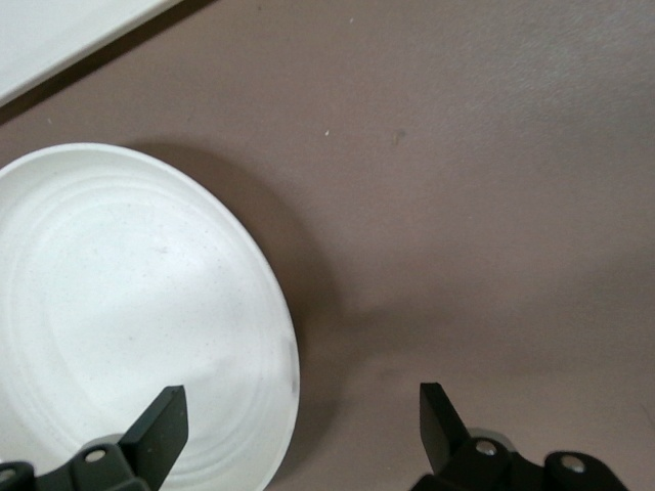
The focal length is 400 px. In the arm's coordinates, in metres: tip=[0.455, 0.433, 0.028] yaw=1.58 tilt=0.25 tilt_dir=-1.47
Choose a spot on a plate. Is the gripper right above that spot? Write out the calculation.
Plate: pixel (137, 288)
Going straight down, the gripper lands at: (322, 360)
Error right in the picture ≈ -0.094 m
Error up in the picture ≈ 0.034 m
Picture right, in the arm's axes = (cos(yaw), sin(yaw)) = (cos(1.58), sin(1.58)) = (-0.009, 1.000)
Picture up, in the arm's axes = (-sin(yaw), cos(yaw)) = (-1.000, -0.009)
Move = error right × picture right + error up × picture up = -0.094 × (-0.009, 1.000) + 0.034 × (-1.000, -0.009) = (-0.033, -0.094) m
Goal = tip + move = (0.455, 0.433) + (-0.033, -0.094) = (0.422, 0.339) m
Distance to move = √((-0.033)² + (-0.094)²) = 0.100 m
Lined up (within 0.02 m)? 0.100 ≥ 0.02, so no
